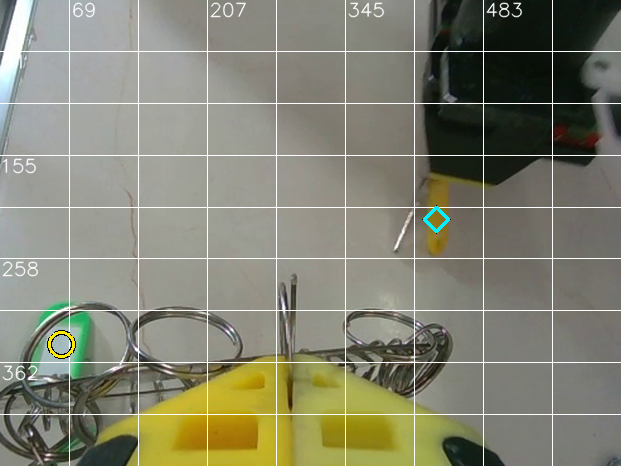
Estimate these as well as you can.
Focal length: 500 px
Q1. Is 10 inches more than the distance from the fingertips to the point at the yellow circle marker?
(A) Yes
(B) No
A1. (A) Yes

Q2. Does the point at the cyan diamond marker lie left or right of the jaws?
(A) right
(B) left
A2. (A) right

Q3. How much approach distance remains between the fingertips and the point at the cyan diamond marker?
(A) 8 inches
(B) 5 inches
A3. (A) 8 inches

